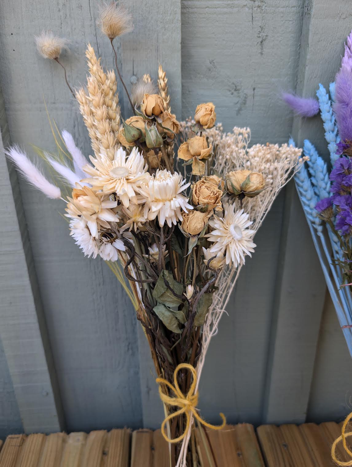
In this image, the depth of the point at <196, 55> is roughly 38.6 cm.
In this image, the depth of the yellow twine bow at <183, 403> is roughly 35.9 cm.
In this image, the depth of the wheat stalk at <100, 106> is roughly 33.3 cm.
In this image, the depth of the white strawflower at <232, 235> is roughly 31.1 cm.
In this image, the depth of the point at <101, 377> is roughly 49.3 cm.
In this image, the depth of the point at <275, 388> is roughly 48.9 cm.
